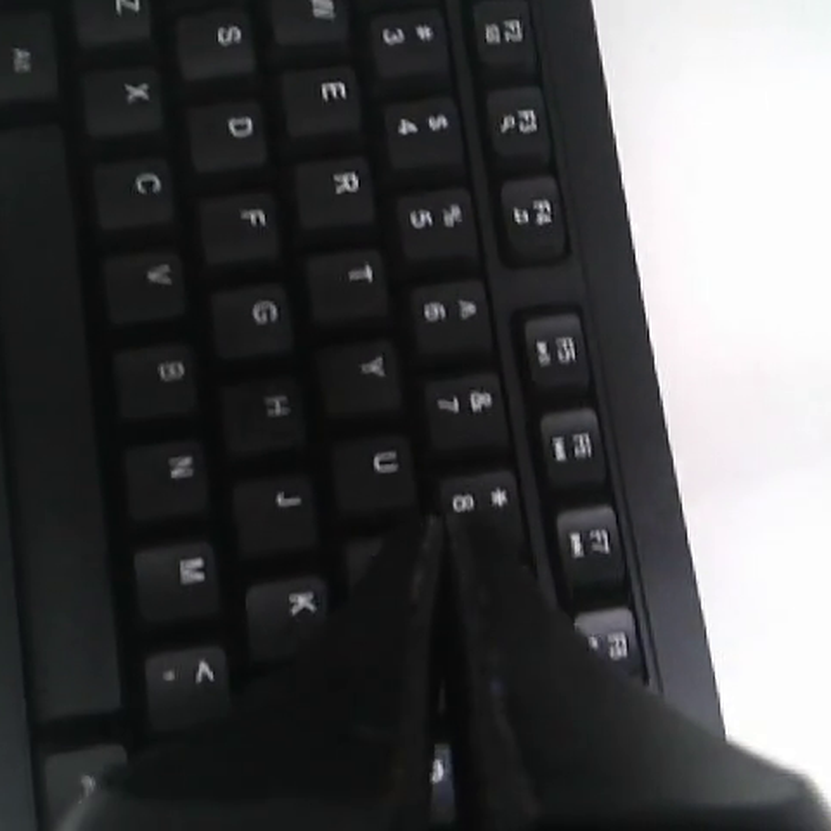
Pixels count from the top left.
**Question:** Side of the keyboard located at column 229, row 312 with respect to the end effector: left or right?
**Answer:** left

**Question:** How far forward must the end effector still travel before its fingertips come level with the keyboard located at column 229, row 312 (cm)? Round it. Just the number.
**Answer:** 6

